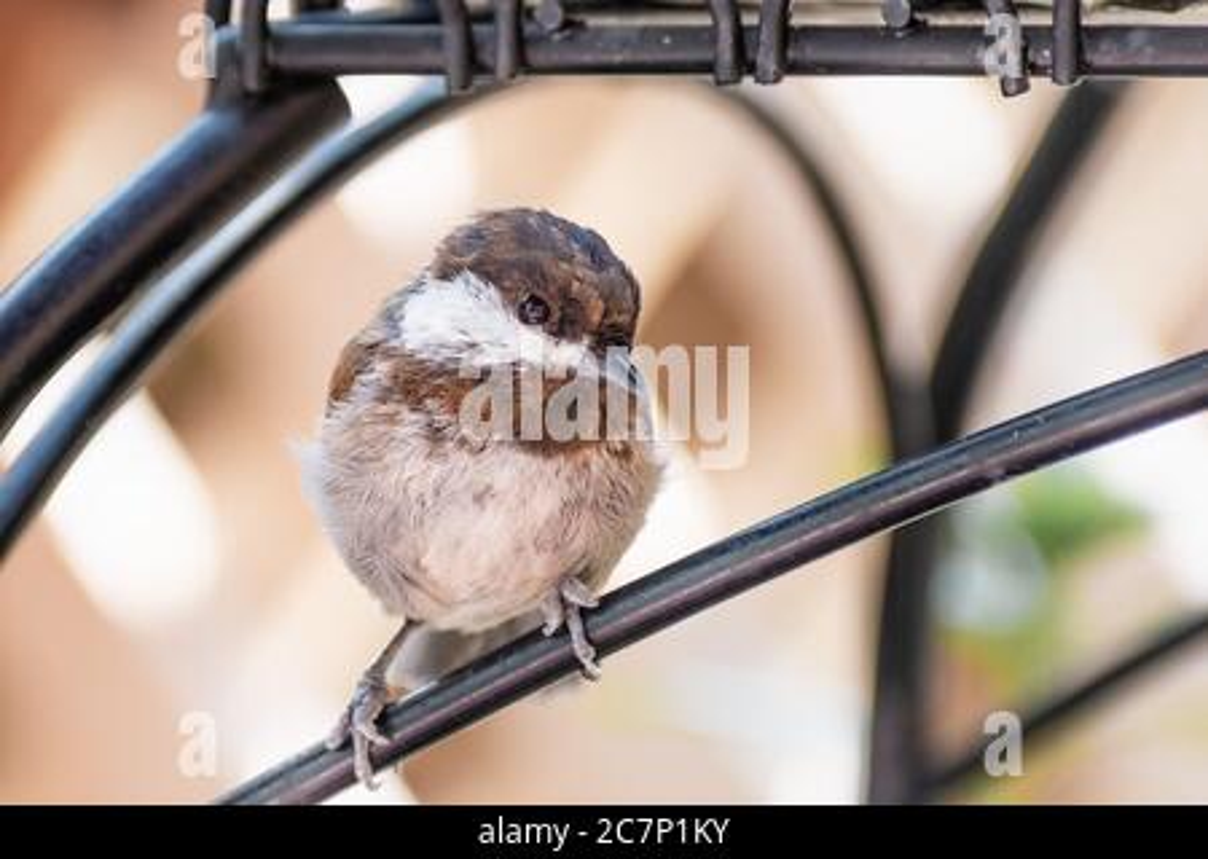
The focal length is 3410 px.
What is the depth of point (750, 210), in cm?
68.8
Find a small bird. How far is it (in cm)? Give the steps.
Position in the image: (487, 452)
Edges: (369, 785), (551, 216)
Apparent size = sqrt((551 - 369)**2 + (785 - 216)**2) = 597 px
Physical size ~ 8.8 cm
Depth = focal length * physical size / apparent size = 3410 * 8.8 / 597 = 50.3 cm
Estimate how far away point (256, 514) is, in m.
0.67
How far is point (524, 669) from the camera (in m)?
0.41
